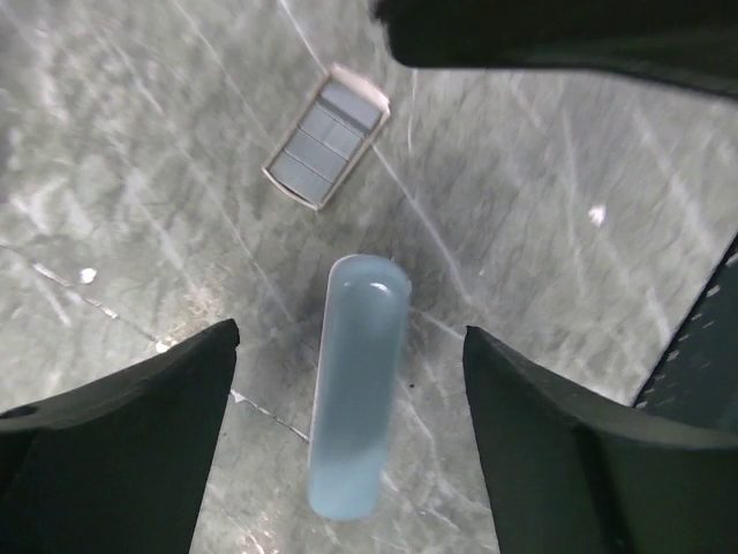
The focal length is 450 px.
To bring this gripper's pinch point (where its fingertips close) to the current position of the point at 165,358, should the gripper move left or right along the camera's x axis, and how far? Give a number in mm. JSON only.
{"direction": "left", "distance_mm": 42}

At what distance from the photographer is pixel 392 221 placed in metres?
0.214

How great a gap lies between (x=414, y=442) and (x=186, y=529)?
128mm

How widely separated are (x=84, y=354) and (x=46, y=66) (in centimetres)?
12.6

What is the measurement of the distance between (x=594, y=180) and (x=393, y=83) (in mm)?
113

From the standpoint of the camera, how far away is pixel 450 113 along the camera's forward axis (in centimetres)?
21.8

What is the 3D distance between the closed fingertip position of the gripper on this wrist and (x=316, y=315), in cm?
6.3

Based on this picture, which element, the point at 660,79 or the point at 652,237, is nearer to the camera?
the point at 660,79

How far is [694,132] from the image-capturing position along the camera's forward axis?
237 mm

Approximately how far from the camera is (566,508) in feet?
0.233

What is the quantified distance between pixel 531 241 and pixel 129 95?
0.198 m

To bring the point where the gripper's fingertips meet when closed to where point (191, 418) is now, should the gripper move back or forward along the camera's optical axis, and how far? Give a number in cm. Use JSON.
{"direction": "back", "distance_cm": 3.8}

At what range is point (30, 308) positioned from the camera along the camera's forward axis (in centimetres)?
19.3

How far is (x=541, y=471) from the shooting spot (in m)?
0.081

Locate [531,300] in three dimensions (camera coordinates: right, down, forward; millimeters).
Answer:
(82, 10, 225)

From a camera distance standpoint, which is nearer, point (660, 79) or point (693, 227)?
point (660, 79)

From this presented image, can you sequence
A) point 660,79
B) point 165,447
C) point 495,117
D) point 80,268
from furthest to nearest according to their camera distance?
point 495,117, point 80,268, point 165,447, point 660,79

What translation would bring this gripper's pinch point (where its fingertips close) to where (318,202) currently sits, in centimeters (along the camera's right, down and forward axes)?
(-1.6, -5.2, 5.3)

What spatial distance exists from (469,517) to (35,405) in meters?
0.204

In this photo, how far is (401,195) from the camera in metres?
0.215

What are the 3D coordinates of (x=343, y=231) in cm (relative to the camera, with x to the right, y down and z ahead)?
(-1.1, -2.3, 21.1)

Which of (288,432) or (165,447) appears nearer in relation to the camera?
(165,447)

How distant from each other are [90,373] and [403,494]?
154 mm

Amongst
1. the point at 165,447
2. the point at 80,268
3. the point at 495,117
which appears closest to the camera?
the point at 165,447

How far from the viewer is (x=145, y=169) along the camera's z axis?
0.651ft

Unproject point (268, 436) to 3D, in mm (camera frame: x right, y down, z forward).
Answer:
(-46, 72, 208)

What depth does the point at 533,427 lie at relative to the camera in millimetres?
85
